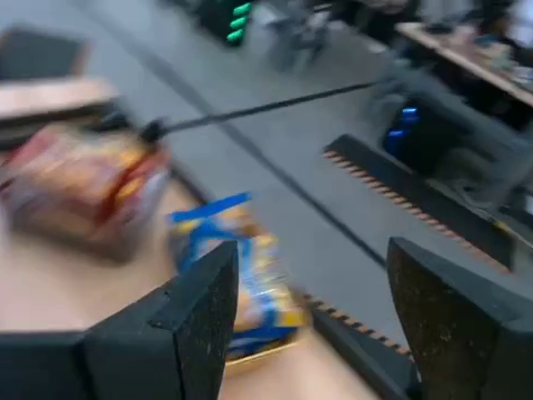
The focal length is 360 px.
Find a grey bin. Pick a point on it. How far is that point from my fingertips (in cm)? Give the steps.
Where the fingertips would meet: at (312, 261), depth ≈ 10.9 cm
Grey bin: at (86, 196), depth ≈ 45.9 cm
Ahead = object depth - fingertip depth = 45.9 - 10.9 = 35.0 cm
Right of the fingertips ≈ -25.7 cm
Down from the fingertips ≈ -2.3 cm
Total distance = √(ahead² + right² + down²) = √(35.0² + (-25.7)² + (-2.3)²) = 43.5 cm
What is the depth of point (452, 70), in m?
2.791
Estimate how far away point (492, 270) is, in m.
2.344
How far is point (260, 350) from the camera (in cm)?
42.7
